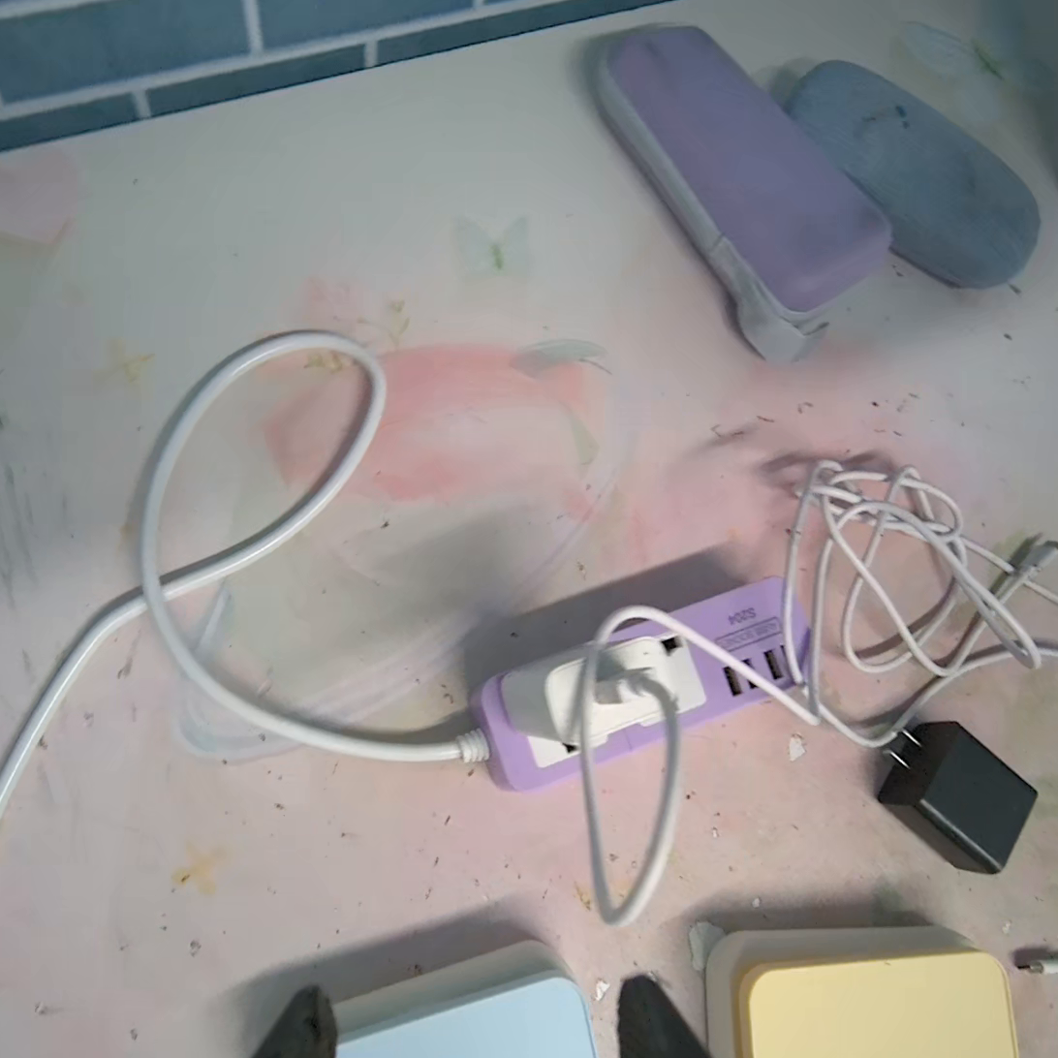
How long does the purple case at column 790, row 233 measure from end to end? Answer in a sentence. It comes to about 170 millimetres.
